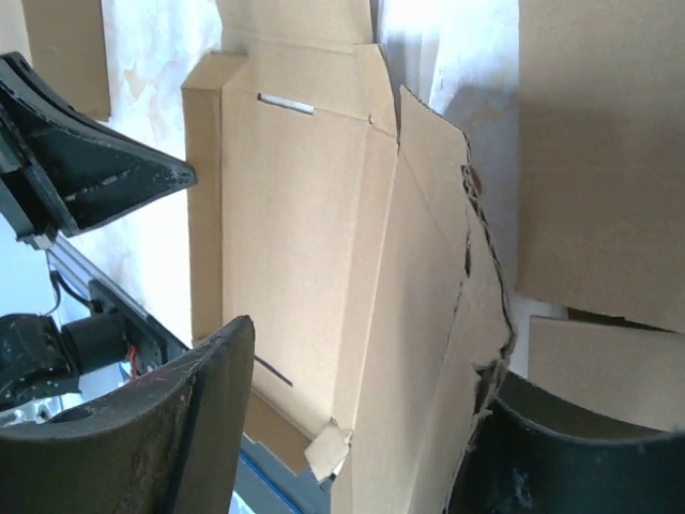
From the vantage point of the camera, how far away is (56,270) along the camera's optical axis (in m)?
0.74

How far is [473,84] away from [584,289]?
0.10 meters

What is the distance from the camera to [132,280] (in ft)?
1.72

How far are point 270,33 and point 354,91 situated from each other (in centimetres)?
7.4

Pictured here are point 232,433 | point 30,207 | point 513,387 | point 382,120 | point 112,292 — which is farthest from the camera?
point 112,292

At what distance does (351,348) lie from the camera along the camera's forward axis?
0.948 ft

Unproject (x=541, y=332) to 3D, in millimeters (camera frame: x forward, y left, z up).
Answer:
(158, -69, -26)

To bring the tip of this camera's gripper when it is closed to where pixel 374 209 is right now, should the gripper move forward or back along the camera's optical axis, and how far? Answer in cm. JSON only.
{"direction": "forward", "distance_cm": 9.9}

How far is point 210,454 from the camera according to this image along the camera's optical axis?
0.320 feet

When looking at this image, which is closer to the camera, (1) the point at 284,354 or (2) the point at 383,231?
(2) the point at 383,231

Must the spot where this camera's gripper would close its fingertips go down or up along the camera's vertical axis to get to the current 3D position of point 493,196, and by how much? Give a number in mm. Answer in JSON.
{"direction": "up", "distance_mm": 47}

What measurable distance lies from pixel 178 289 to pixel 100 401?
0.39 metres

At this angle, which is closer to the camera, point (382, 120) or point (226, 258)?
point (382, 120)

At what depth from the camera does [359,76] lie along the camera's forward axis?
0.23 m

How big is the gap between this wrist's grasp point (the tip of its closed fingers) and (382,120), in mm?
122

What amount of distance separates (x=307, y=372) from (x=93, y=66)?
339 millimetres

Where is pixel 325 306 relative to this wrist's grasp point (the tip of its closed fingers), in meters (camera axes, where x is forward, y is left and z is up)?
(0.147, 0.008, -0.010)

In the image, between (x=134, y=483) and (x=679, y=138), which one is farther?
(x=679, y=138)

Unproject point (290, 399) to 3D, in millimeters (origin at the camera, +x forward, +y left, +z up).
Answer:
(353, 39, -109)

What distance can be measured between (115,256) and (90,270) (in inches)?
4.19

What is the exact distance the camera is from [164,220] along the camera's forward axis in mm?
429

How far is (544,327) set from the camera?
0.16m

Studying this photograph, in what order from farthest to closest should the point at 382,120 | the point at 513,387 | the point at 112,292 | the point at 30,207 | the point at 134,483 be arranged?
1. the point at 112,292
2. the point at 30,207
3. the point at 382,120
4. the point at 513,387
5. the point at 134,483

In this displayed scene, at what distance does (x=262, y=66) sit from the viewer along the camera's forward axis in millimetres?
281

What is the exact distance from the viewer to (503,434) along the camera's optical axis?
0.230 ft

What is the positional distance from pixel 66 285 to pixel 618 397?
30.30 inches

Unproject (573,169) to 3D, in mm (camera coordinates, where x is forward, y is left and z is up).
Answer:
(142, -72, 27)
